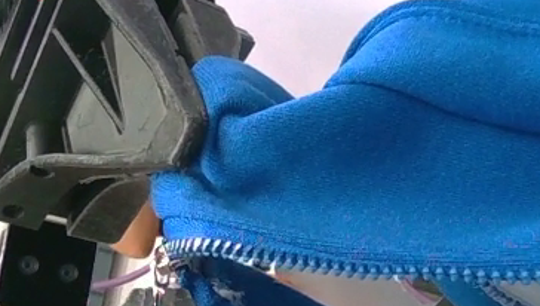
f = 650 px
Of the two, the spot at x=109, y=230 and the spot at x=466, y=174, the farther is the spot at x=109, y=230.
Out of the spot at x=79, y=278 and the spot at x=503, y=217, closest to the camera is the spot at x=503, y=217.
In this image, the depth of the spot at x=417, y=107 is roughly 14.8 centimeters.
